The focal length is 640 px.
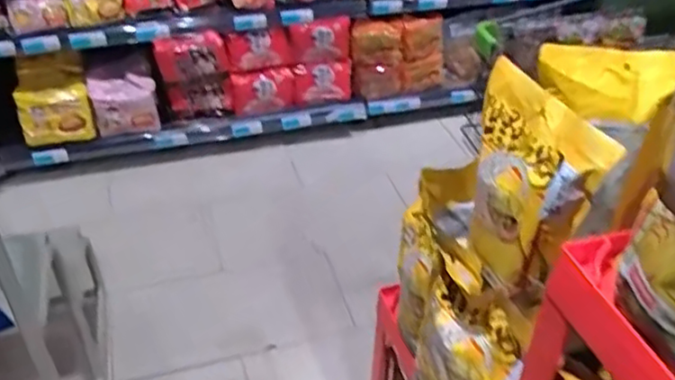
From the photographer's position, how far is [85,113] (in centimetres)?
214.3

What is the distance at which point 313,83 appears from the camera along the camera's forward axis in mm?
2354

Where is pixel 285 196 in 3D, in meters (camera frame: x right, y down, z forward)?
(-0.201, 0.026, 2.498)

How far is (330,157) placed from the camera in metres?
2.418

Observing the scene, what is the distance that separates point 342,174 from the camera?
2.457 meters

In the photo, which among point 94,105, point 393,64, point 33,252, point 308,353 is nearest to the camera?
point 33,252

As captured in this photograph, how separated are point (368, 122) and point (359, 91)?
0.135 meters

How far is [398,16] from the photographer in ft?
7.589

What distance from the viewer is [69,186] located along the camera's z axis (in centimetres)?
230.9

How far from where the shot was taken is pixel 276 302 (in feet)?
5.924

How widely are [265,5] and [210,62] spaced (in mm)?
267

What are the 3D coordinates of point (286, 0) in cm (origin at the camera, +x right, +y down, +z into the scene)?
(-17.1, -63.7, 216.9)

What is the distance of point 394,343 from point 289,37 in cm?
138.8

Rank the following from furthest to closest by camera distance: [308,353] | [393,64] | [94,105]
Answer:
[393,64], [94,105], [308,353]

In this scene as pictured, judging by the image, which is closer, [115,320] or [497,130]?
[497,130]

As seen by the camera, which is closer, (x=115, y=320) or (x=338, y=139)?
(x=115, y=320)

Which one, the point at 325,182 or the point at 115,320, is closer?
the point at 115,320

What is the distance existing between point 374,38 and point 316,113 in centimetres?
34.8

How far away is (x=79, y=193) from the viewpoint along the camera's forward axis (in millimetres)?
2339

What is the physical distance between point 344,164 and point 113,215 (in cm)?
88.8

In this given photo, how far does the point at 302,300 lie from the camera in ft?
5.872

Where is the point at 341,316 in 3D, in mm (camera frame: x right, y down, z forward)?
(11, 346, 1766)

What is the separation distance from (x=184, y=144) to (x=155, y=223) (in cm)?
35.8
